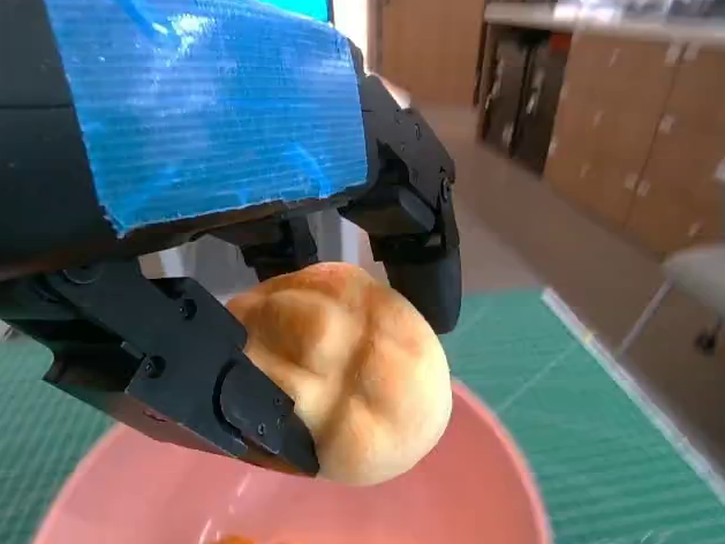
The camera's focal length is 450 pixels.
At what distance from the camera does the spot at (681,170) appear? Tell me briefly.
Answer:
That's 67.5 inches.
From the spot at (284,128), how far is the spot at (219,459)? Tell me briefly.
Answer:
~8.8 inches
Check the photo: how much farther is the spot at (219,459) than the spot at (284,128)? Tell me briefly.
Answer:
Something like 6.9 inches.
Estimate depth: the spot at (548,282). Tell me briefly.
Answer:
68.2 inches, roughly.
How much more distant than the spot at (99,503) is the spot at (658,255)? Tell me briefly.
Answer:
That's about 65.1 inches.
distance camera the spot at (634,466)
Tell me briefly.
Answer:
11.6 inches from the camera.
